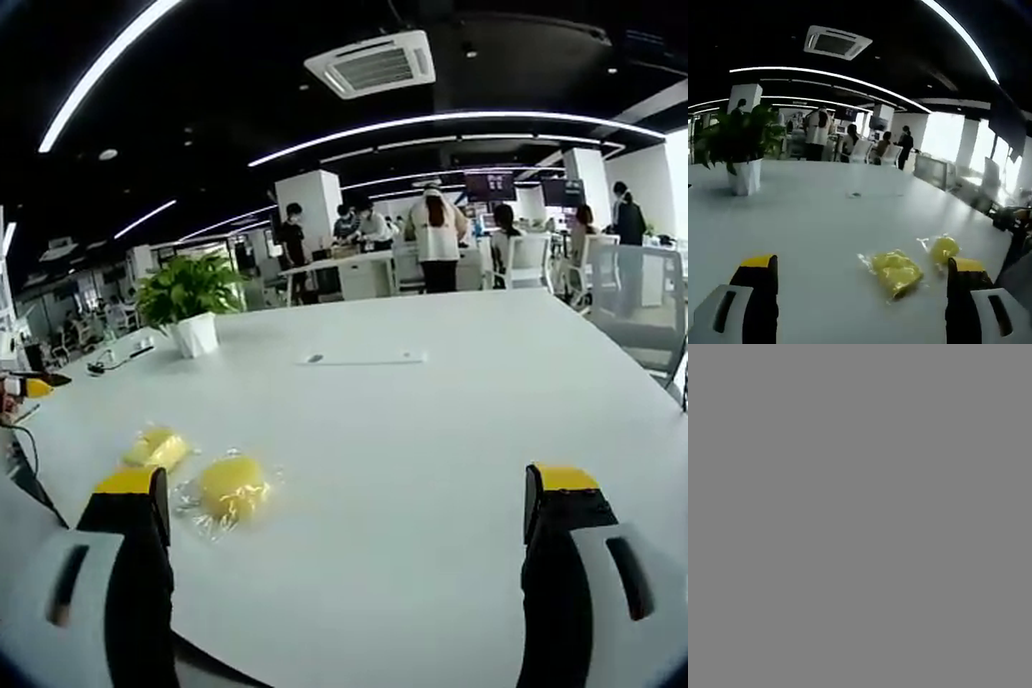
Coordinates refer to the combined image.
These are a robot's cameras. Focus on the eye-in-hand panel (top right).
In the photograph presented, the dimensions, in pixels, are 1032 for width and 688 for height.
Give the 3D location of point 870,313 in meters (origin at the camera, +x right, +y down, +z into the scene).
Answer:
(0.017, 0.229, 0.166)

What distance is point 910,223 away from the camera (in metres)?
0.478

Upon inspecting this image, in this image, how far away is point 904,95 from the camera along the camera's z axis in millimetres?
4604

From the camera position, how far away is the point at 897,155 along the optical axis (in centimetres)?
327.5

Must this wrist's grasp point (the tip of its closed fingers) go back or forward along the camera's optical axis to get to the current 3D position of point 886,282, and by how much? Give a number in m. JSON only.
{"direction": "forward", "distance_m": 0.096}

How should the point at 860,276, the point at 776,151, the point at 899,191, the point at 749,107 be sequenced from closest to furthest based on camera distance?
the point at 860,276
the point at 776,151
the point at 899,191
the point at 749,107

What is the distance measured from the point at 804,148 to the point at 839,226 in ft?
9.672

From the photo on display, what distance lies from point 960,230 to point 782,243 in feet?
1.981

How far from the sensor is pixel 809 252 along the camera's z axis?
28.2 centimetres

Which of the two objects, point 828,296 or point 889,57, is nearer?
point 828,296

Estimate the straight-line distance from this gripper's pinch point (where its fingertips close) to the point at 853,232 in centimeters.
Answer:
28.5

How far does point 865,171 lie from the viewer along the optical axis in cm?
104.2

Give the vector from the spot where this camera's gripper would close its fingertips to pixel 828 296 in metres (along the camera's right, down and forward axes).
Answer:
(-0.055, 0.147, 0.069)

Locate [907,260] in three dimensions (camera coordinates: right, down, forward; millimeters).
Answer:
(96, 176, 256)

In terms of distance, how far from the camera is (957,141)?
412.9cm

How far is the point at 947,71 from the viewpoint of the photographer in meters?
2.399

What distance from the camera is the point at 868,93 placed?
5.296 metres

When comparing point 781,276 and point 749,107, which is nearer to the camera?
point 781,276

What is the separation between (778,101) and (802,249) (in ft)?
21.274

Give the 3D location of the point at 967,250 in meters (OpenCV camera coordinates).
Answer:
(0.346, 0.243, 0.347)

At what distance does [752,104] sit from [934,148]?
6.359 metres

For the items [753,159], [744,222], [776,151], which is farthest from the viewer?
[776,151]

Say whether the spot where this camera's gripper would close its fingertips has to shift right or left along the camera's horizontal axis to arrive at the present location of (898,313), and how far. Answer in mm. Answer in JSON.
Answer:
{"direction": "right", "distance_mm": 65}

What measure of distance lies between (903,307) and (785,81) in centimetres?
602.7

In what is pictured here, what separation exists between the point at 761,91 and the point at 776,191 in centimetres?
543.1

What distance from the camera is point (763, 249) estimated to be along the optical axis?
24.8 centimetres

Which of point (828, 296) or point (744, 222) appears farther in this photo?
point (744, 222)
